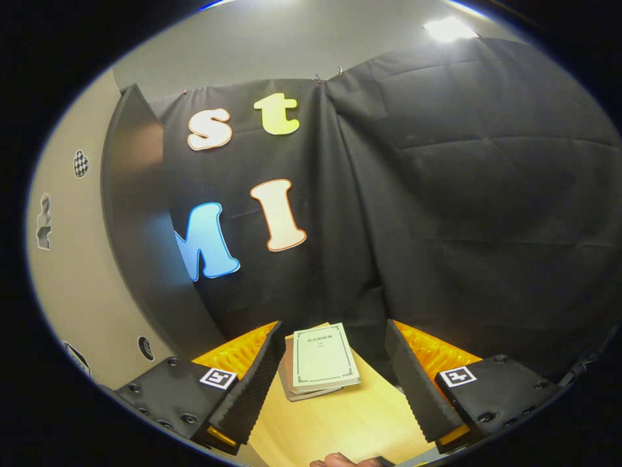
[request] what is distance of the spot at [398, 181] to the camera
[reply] Approximately 67.7 cm.
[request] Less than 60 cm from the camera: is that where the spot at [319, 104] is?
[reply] No.
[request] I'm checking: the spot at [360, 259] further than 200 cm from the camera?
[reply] No.
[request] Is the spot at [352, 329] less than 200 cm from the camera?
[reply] Yes.
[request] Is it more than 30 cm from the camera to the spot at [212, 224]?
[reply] Yes.
